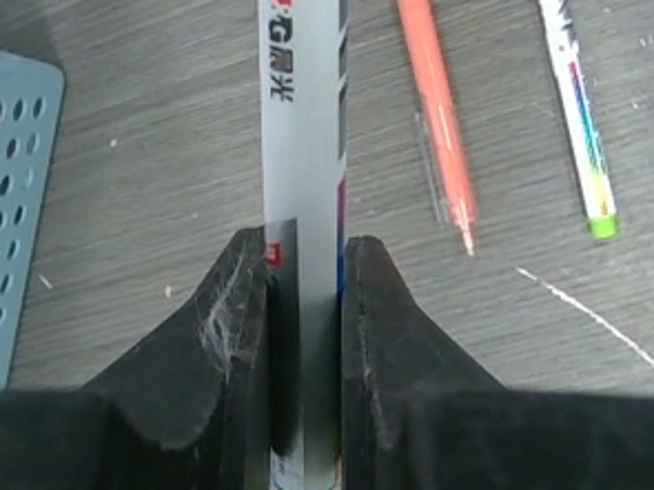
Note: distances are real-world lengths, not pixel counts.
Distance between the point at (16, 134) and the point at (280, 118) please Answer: 244 mm.
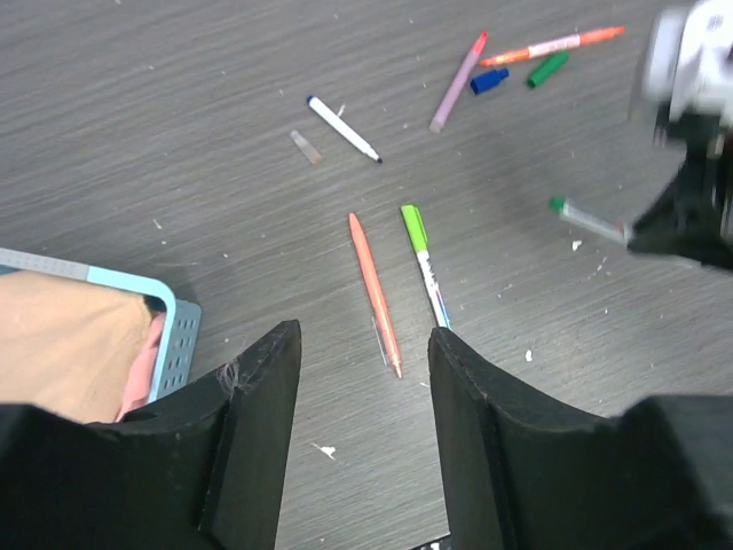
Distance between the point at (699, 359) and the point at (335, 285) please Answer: 324 mm.
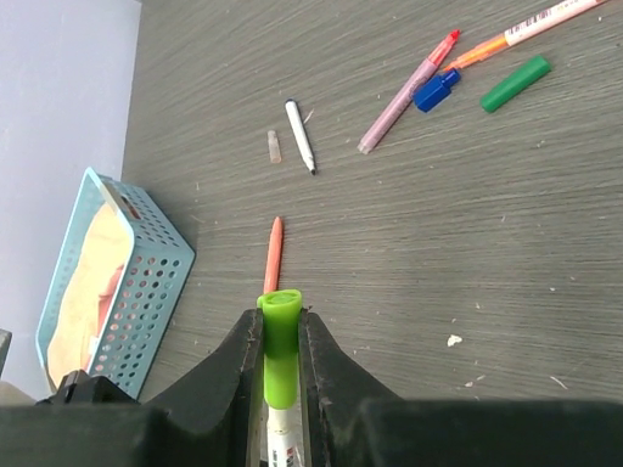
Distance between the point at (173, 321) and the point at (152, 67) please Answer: 393 mm.
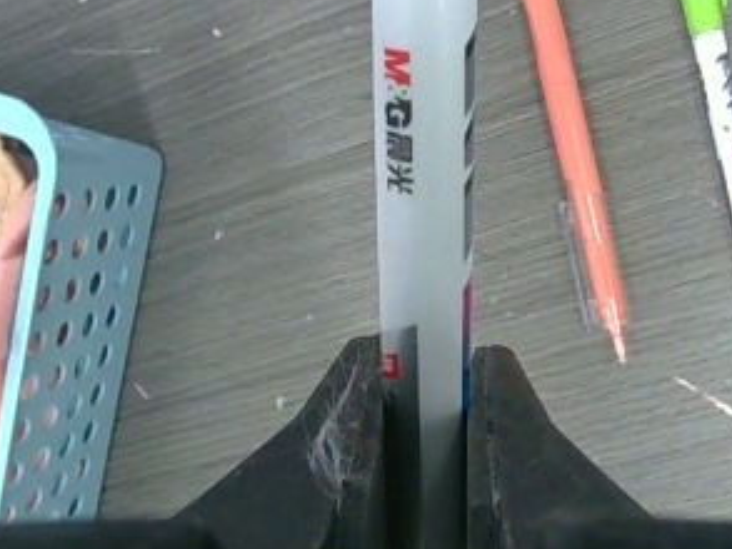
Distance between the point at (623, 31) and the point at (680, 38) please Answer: 18 mm.
